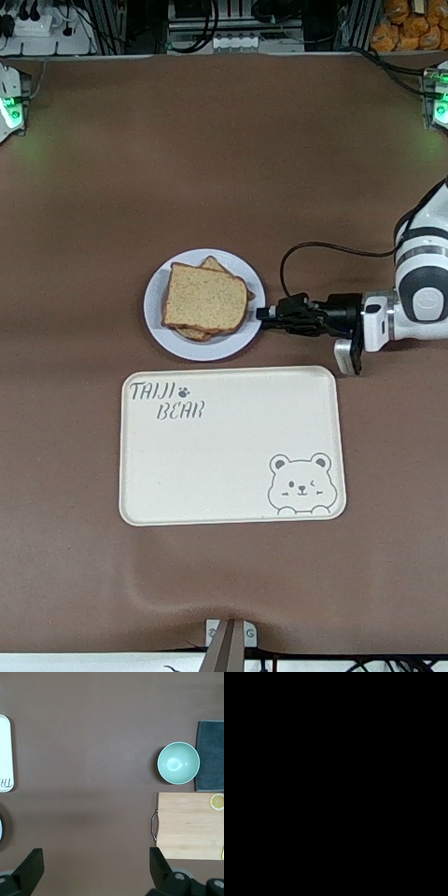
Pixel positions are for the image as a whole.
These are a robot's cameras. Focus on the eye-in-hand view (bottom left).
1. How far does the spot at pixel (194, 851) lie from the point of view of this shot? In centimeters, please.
About 63.5cm
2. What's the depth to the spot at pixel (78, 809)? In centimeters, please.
About 63.4cm
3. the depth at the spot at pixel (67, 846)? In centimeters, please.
About 64.5cm
